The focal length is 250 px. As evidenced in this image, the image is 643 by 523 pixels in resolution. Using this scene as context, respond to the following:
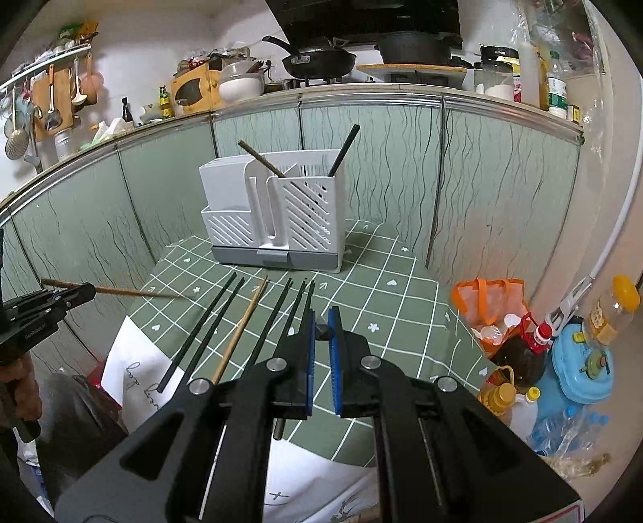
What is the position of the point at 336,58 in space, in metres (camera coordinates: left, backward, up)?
(-0.069, -0.757, 0.799)

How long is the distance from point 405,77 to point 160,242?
3.841 feet

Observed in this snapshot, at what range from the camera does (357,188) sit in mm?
774

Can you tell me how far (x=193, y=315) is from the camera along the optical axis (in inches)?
13.50

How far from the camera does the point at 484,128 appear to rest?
0.474 metres

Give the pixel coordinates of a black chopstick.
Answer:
[320, 332]

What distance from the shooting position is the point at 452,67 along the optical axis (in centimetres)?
53.7

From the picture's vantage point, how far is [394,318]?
31.7cm

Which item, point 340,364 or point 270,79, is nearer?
point 340,364

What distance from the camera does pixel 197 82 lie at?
38.17 inches

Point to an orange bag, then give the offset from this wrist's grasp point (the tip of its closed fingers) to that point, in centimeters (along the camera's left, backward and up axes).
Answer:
(494, 306), offset (-49.6, -43.4, -10.4)

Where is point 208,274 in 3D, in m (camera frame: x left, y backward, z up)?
(0.205, -0.426, -0.031)

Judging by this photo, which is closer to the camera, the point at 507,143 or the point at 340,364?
the point at 340,364

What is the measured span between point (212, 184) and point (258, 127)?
560 mm

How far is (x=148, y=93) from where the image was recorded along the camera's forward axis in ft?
3.098

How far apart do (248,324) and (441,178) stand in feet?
2.020

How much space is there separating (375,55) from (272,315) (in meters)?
1.289

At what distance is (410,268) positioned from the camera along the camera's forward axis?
0.404 m

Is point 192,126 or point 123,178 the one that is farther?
point 192,126

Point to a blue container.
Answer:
(582, 370)
